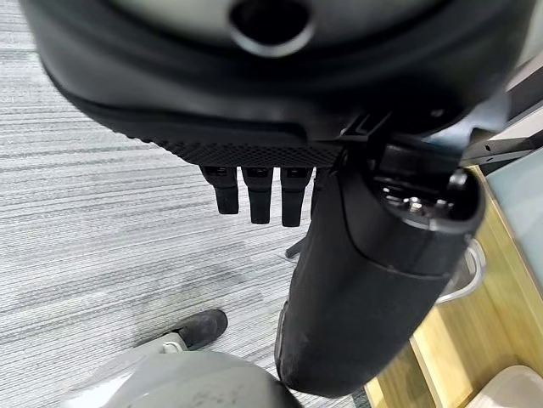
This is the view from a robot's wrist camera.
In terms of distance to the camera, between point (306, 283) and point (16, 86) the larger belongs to point (16, 86).
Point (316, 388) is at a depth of 88 mm.
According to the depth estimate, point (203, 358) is 129 mm from the camera.
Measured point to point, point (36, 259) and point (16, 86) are 355 mm apart.
